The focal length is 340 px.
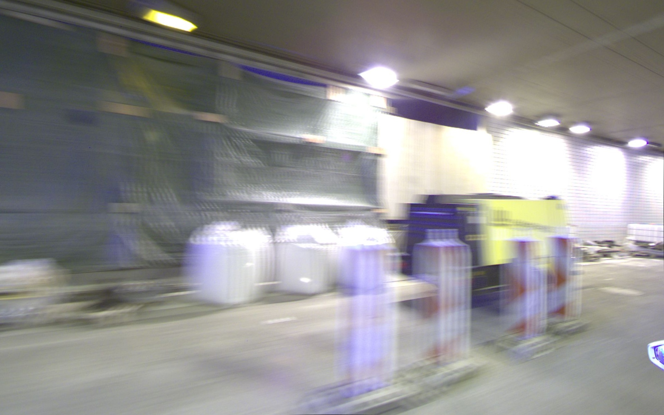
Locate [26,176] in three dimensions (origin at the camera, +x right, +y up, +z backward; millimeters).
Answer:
(-4645, 485, -5125)

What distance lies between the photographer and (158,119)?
5.96 meters

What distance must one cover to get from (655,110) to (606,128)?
223 centimetres

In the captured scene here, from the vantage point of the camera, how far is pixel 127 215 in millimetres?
5680

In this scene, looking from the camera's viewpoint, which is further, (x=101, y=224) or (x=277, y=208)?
(x=277, y=208)

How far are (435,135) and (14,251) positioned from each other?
895 cm

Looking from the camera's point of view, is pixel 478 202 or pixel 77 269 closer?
pixel 478 202

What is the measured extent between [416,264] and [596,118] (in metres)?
10.0

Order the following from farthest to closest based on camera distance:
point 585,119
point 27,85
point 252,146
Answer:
point 585,119, point 252,146, point 27,85

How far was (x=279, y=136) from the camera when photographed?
707 cm

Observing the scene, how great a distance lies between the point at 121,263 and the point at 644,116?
49.1 feet

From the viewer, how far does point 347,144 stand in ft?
25.8

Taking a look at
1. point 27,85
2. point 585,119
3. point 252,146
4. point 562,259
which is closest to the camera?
point 562,259

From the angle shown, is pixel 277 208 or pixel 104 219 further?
pixel 277 208

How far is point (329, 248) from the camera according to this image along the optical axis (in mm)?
6224

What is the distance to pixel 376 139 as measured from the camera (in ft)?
27.3

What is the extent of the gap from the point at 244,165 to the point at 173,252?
2.07 m

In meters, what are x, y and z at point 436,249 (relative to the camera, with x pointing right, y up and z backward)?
(0.92, -0.34, -3.06)

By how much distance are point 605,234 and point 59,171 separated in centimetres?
1775

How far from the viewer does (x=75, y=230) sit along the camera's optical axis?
17.4 ft

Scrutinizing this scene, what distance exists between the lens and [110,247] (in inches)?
215

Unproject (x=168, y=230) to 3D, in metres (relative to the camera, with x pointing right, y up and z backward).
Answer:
(-2.88, -0.34, -5.92)

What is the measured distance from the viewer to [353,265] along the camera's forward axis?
20.7 feet
